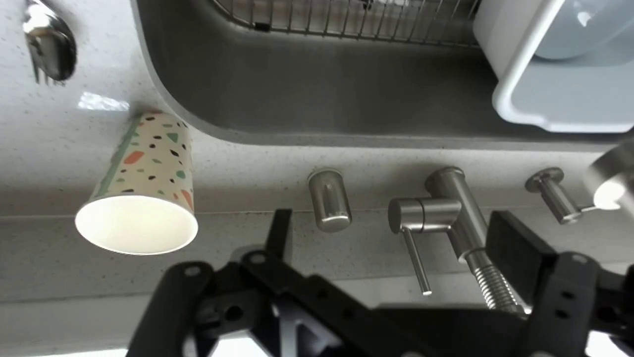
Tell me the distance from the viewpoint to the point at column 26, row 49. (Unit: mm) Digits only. 280
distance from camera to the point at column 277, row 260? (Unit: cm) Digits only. 11.4
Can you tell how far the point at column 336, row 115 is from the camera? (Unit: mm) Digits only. 454
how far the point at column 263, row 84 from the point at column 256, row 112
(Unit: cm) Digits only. 5.8
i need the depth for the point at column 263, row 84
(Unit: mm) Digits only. 465
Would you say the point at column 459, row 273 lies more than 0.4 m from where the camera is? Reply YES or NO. YES
